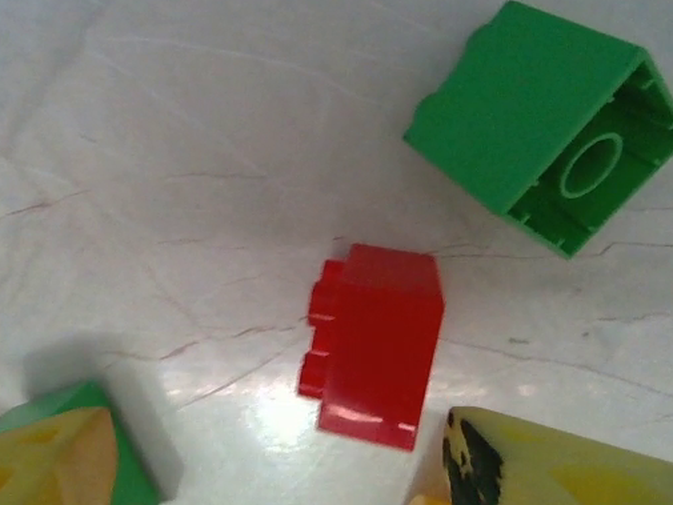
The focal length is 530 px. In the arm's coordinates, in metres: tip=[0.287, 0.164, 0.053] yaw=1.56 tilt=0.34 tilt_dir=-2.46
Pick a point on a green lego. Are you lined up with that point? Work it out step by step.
Green lego: pixel (543, 123)
Where the gripper would land: (313, 343)
Error right in the picture ≈ 0.041 m
Error up in the picture ≈ 0.053 m
Picture right, in the arm's axes = (cos(yaw), sin(yaw)) = (cos(1.56), sin(1.56)) = (0.011, 1.000)
Picture up, in the arm's axes = (-sin(yaw), cos(yaw)) = (-1.000, 0.011)
Move = error right × picture right + error up × picture up = 0.041 × (0.011, 1.000) + 0.053 × (-1.000, 0.011) = (-0.053, 0.042) m
Goal = tip + move = (0.287, 0.164) + (-0.053, 0.042) = (0.234, 0.206) m
Distance to move = √((-0.053)² + 0.042²) = 0.068 m
Lined up (within 0.02 m)? 0.068 ≥ 0.02, so no
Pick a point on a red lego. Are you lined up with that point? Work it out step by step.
Red lego: pixel (373, 345)
Where the gripper would land: (313, 343)
Error right in the picture ≈ 0.016 m
Error up in the picture ≈ 0.013 m
Picture right, in the arm's axes = (cos(yaw), sin(yaw)) = (cos(1.56), sin(1.56)) = (0.011, 1.000)
Picture up, in the arm's axes = (-sin(yaw), cos(yaw)) = (-1.000, 0.011)
Move = error right × picture right + error up × picture up = 0.016 × (0.011, 1.000) + 0.013 × (-1.000, 0.011) = (-0.013, 0.016) m
Goal = tip + move = (0.287, 0.164) + (-0.013, 0.016) = (0.274, 0.180) m
Distance to move = √((-0.013)² + 0.016²) = 0.021 m
Lined up (within 0.02 m)? 0.021 ≥ 0.02, so no
